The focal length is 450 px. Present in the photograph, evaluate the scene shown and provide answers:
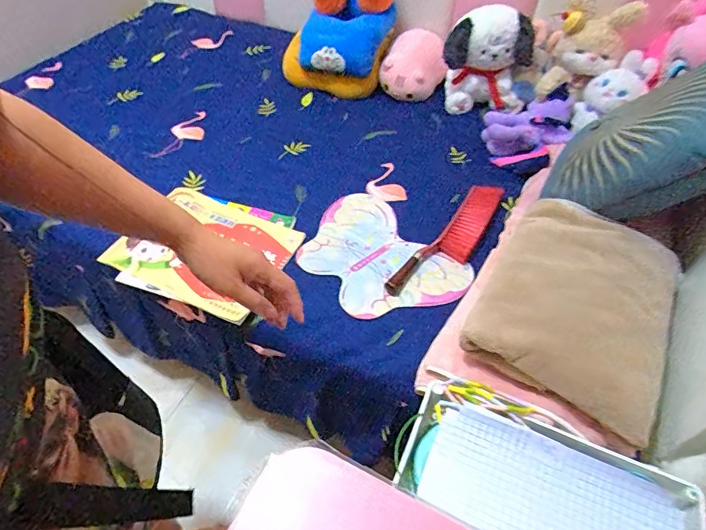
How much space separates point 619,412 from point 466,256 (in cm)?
42.0

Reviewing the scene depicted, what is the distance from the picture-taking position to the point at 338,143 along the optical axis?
4.559ft

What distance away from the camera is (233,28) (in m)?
1.787

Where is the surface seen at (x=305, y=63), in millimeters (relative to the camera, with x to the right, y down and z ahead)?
(-158, -667, 1479)

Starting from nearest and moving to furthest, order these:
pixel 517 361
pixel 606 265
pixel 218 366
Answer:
pixel 517 361, pixel 606 265, pixel 218 366

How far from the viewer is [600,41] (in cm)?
110.9

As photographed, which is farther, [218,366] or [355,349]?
[218,366]

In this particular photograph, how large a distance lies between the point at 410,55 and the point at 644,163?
883mm

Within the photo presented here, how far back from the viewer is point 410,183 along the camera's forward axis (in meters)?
1.261

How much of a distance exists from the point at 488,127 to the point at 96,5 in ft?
6.015

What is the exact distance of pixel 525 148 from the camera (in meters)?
1.163

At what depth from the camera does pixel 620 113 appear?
0.867 metres

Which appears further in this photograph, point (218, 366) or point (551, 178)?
point (218, 366)

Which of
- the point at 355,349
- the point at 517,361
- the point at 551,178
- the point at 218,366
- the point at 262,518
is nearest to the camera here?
the point at 262,518

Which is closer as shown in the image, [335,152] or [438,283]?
[438,283]

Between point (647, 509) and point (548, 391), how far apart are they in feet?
0.593

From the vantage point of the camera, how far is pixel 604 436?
0.648 m

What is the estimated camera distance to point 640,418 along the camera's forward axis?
0.613m

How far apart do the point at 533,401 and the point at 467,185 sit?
651mm

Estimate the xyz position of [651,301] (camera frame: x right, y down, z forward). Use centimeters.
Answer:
(47.7, 5.8, 71.5)

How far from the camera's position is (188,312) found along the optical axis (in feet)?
3.215

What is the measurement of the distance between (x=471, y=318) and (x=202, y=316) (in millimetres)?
571

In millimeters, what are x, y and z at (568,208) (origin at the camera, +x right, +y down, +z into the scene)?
(420, -109, 868)
